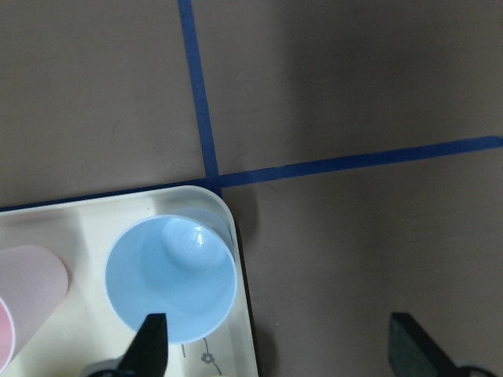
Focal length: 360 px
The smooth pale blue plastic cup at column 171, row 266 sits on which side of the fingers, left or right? Left
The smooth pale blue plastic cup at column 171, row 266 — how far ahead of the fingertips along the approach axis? Roughly 4.7 in
